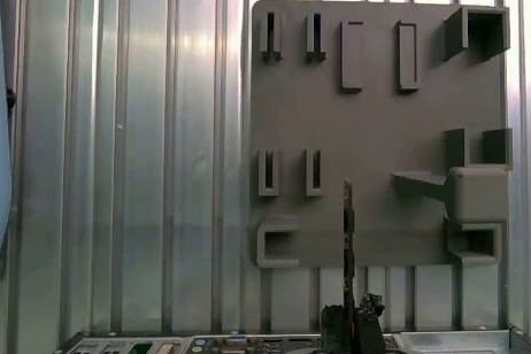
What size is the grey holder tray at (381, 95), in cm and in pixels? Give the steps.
Actual span ≈ 21.4 cm
Opposite edges: (381, 4), (381, 264)
Span in the image = 264 − 4 = 260 px
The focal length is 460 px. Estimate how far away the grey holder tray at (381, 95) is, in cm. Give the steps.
Depth = focal length × actual span ÷ span in the image = 460 × 21.4 ÷ 260 = 37.9 cm
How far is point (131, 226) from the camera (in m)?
0.362
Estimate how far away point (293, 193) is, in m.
0.366
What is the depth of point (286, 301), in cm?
36.7
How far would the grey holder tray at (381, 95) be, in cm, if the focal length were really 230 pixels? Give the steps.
Depth = focal length × actual span ÷ span in the image = 230 × 21.4 ÷ 260 = 18.9 cm
